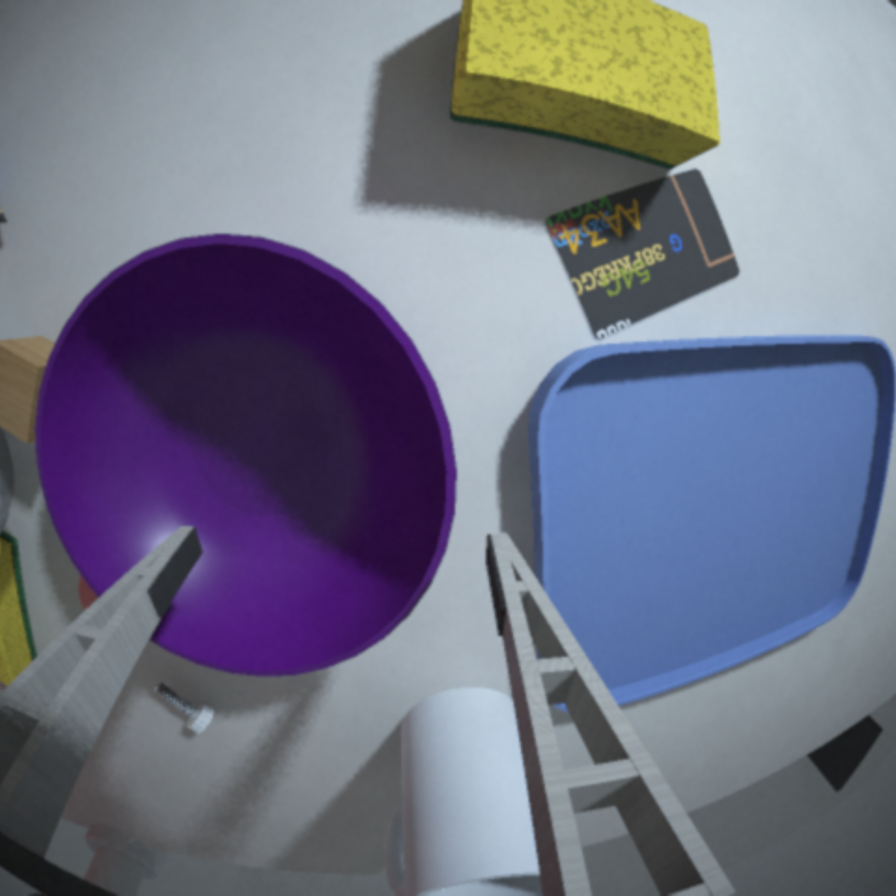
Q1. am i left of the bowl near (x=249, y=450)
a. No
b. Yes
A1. a. No

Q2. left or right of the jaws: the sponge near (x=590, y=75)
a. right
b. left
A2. a. right

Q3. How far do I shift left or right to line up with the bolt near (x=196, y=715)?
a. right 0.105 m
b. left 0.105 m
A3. b. left 0.105 m

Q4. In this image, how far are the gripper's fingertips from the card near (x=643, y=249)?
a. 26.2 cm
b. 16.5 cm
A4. b. 16.5 cm

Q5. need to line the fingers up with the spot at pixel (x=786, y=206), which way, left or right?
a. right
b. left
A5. a. right

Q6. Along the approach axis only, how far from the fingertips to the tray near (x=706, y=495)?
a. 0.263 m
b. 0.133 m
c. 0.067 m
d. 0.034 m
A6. c. 0.067 m

